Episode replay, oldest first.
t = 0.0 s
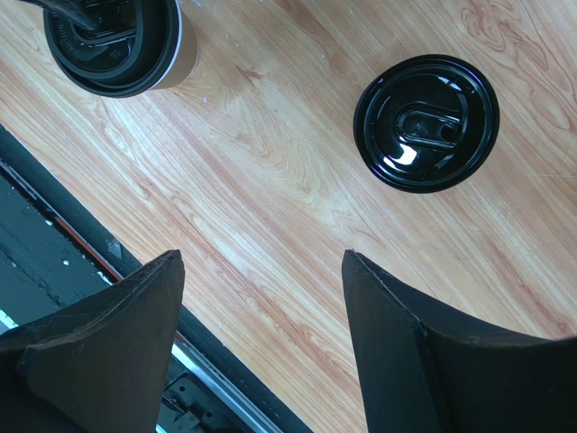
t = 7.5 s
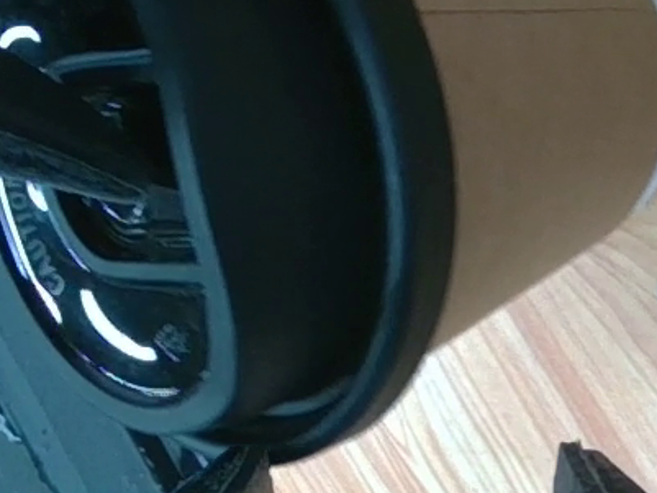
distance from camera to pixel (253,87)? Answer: 11.5 centimetres
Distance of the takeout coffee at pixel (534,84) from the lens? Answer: 13.8 centimetres
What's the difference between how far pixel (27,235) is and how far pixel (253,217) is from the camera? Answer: 4.0 centimetres
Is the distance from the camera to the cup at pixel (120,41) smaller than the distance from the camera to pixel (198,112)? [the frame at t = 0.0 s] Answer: yes
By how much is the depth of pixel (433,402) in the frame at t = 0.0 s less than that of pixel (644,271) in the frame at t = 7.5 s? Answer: 13.3 centimetres
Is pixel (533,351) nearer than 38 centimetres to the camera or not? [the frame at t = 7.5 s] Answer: yes
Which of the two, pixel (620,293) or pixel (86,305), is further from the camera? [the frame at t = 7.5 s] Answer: pixel (620,293)
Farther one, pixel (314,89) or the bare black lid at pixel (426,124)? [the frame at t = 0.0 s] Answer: pixel (314,89)
